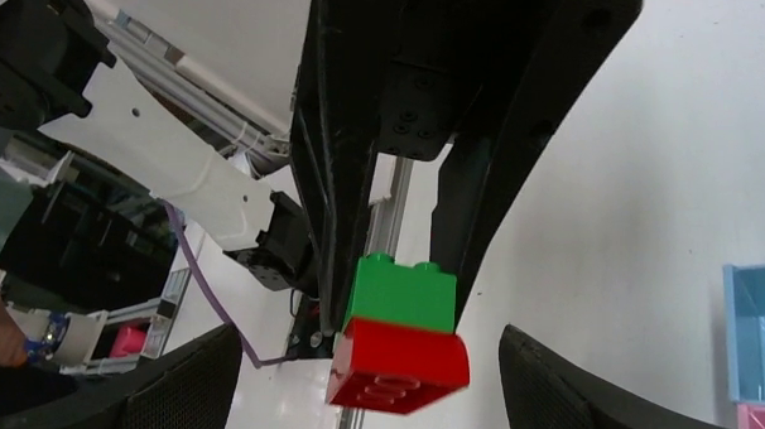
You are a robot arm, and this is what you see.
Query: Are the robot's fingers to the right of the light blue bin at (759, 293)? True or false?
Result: false
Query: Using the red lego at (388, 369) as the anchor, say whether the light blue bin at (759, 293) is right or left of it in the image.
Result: right
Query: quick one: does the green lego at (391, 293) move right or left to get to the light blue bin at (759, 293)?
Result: right
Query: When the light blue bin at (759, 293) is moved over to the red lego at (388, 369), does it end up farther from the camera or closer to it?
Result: closer
